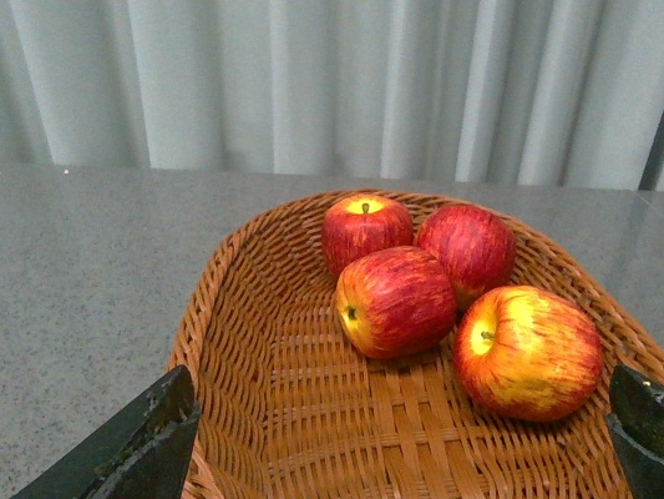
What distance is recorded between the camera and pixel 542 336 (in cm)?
23.1

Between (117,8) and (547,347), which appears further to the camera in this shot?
(117,8)

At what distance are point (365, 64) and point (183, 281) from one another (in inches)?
14.20

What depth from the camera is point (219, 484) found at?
0.175 m

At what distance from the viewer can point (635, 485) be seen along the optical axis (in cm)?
8.7

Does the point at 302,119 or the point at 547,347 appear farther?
the point at 302,119

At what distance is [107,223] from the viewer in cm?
51.0

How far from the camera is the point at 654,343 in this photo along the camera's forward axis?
0.786ft

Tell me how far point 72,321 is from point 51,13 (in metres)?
0.414

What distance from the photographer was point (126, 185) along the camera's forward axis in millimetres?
609

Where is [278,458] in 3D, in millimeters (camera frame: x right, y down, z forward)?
(-26, 103, 241)

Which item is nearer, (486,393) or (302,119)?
(486,393)

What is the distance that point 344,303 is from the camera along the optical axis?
11.88 inches

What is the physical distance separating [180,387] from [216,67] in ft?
1.995

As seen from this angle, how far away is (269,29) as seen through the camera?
0.583 m

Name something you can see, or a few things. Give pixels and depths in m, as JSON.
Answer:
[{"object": "apples", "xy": [395, 300], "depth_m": 0.274}]

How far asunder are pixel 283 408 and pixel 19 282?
27.4 centimetres

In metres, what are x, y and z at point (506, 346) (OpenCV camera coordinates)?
(0.084, 0.047, 0.235)
